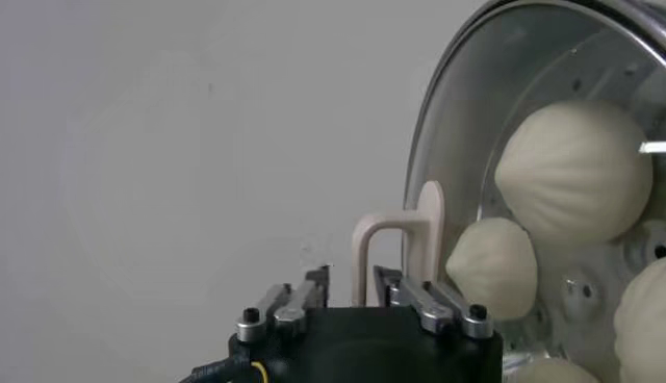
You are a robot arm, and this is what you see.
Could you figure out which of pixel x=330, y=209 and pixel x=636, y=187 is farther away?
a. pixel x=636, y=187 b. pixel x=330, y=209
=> b
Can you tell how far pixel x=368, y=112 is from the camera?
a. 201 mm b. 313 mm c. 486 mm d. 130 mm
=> c
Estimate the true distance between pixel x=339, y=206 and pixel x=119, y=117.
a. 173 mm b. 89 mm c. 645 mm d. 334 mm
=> d
